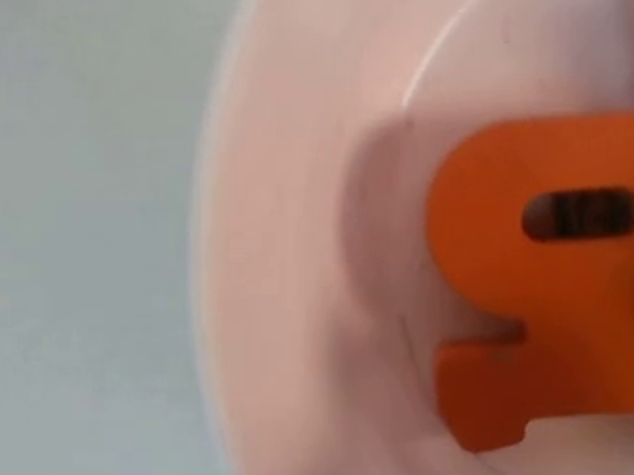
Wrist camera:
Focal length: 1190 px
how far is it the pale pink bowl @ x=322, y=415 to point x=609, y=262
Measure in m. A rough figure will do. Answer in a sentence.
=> distance from the pale pink bowl @ x=322, y=415 to point x=609, y=262 is roughly 0.04 metres
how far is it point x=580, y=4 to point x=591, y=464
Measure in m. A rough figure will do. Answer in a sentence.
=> distance from point x=580, y=4 to point x=591, y=464 is roughly 0.06 metres
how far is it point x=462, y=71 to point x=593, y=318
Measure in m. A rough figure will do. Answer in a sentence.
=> distance from point x=462, y=71 to point x=593, y=318 is roughly 0.04 metres
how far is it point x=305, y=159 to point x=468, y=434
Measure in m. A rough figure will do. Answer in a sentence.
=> distance from point x=305, y=159 to point x=468, y=434 is roughly 0.04 metres
